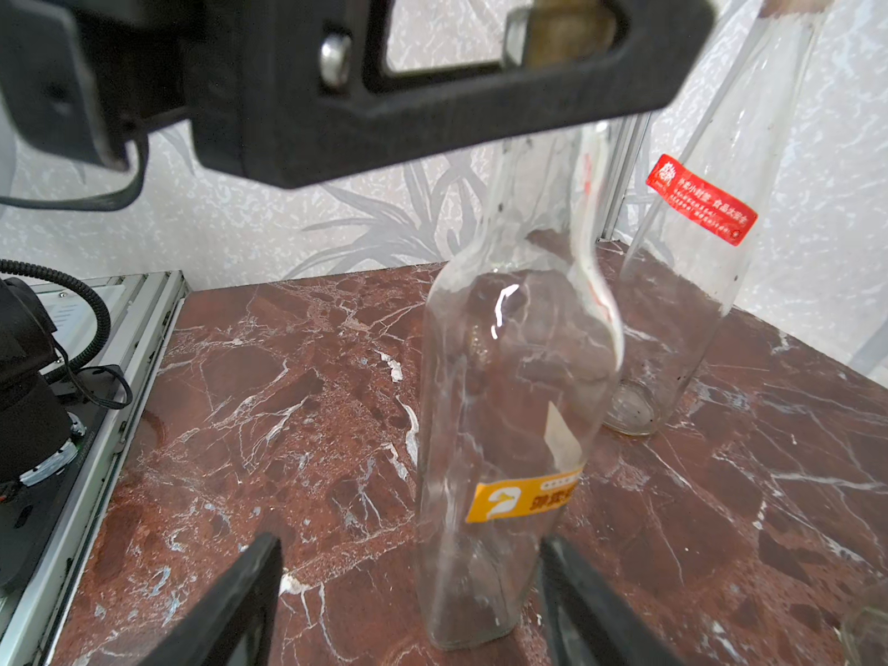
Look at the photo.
How far must you still advance to be level with the orange label located at x=522, y=498? Answer in centimeters. 3.1 cm
What side-to-side motion aligns the claw with the orange label located at x=522, y=498? Answer in centimeters. right: 3.9 cm
